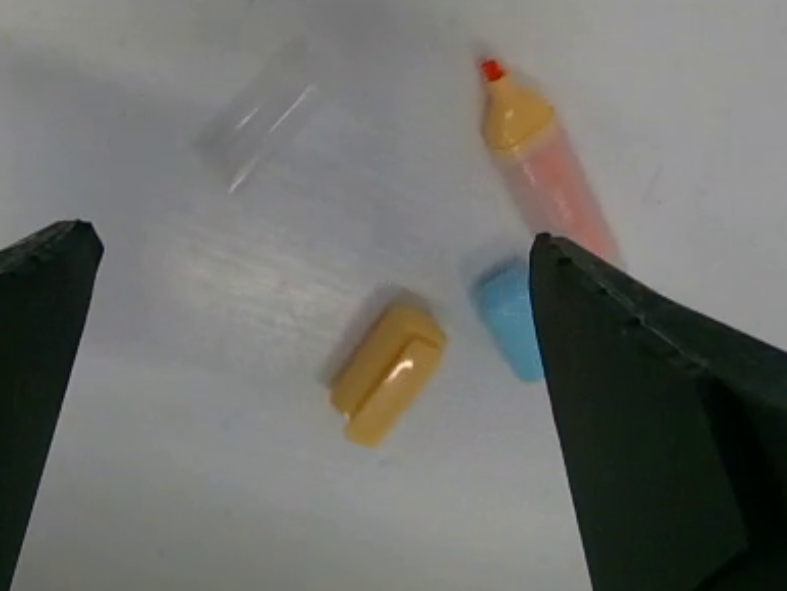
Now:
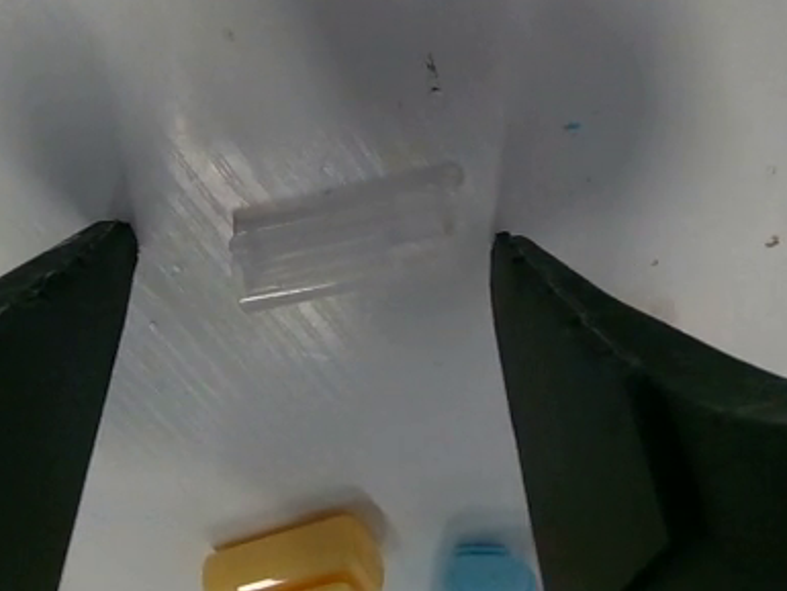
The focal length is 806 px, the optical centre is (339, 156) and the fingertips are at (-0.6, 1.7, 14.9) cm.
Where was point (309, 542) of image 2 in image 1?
[381, 340]
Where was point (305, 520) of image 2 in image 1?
[370, 329]
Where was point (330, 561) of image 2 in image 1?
[397, 337]
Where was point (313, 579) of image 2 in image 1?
[394, 355]
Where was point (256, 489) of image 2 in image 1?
[325, 330]
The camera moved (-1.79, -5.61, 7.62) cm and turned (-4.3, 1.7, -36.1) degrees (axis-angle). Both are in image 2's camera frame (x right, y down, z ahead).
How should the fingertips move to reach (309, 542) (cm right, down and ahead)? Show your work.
In image 1: (381, 340)
Lens distortion: small
Without the rotation = (381, 340) rotated by (4.3, -1.7, 36.1) degrees = (262, 264)
Parallax in y = 264 - 542 = -278 px
Pixels from centre = 264 - 156 = 108 px
Depth = (focal length · move down - pixels from centre · move ahead) / parallax = (806 · (-5.61) - 108 · 7.62) / (-278) = (-4521.66 - 822.96) / (-278) = -5344.62 / (-278) = 19.2 cm
Right of the camera = (x - centre x) · depth / focal length = (309 - 339) · 19.2 / 806 = -0.7 cm
Down from the camera = (y - centre y) · depth / focal length = (542 - 156) · 19.2 / 806 = 9.2 cm
Offset = (right, down, depth) - fingertips = (-0.7, 9.2, 19.2) - (-0.6, 1.7, 14.9) = (-0.1, 7.5, 4.3) cm
If I closed now, would that point be between the fingertips? no
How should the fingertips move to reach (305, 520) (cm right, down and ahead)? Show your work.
In image 1: (370, 329)
Lens distortion: small
Without the rotation = (370, 329) rotated by (4.3, -1.7, 36.1) degrees = (259, 249)
Parallax in y = 249 - 520 = -271 px
Pixels from centre = 249 - 156 = 93 px
Depth = (focal length · move down - pixels from centre · move ahead) / parallax = (806 · (-5.61) - 93 · 7.62) / (-271) = (-4521.66 - 708.66) / (-271) = -5230.32 / (-271) = 19.3 cm
Right of the camera = (x - centre x) · depth / focal length = (305 - 339) · 19.3 / 806 = -0.8 cm
Down from the camera = (y - centre y) · depth / focal length = (520 - 156) · 19.3 / 806 = 8.7 cm
Offset = (right, down, depth) - fingertips = (-0.8, 8.7, 19.3) - (-0.6, 1.7, 14.9) = (-0.2, 7.0, 4.4) cm
If I closed now, would that point be between the fingertips? no
